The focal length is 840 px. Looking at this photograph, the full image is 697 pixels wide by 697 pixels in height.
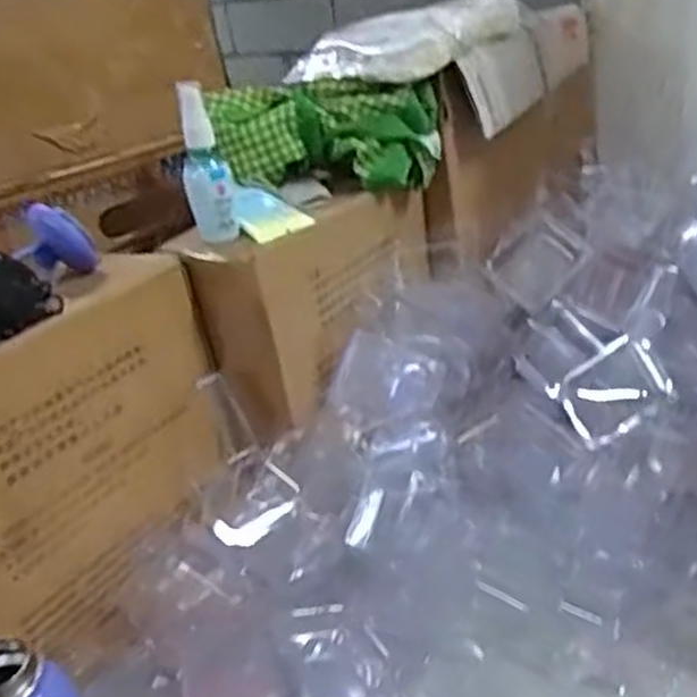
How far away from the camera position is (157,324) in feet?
2.367

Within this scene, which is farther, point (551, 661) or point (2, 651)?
point (551, 661)

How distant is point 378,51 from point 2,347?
442 millimetres

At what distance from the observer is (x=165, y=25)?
1.039m

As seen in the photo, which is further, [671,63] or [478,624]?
[671,63]

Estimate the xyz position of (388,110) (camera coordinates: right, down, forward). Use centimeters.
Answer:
(4.1, -21.4, 83.3)

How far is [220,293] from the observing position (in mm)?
765

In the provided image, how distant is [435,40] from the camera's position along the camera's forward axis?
82.3 cm

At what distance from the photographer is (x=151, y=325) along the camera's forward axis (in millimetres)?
716

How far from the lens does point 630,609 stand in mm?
602

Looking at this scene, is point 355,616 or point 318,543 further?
point 318,543

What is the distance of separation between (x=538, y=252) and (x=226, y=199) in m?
0.304

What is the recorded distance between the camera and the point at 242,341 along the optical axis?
29.87 inches

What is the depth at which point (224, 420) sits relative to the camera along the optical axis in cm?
77.2

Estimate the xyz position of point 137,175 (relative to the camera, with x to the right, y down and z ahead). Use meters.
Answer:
(-0.212, -0.169, 0.939)

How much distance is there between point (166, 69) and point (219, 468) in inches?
20.35

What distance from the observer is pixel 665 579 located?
62.6 centimetres

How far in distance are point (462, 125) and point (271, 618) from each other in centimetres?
52.7

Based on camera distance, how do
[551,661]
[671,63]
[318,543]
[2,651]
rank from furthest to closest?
1. [671,63]
2. [318,543]
3. [551,661]
4. [2,651]

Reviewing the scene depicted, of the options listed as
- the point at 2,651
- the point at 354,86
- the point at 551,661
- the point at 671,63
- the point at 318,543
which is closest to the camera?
the point at 2,651

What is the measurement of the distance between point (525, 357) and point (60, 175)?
0.482 meters

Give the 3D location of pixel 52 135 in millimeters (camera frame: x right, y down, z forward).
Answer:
(-275, -192, 879)

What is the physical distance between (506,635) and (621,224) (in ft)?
1.470
